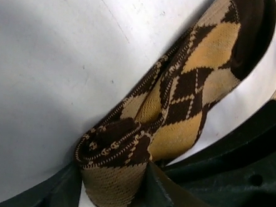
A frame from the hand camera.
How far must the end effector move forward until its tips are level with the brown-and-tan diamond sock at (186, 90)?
1.6 inches.

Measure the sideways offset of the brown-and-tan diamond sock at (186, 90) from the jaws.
Right: 1.8 inches.

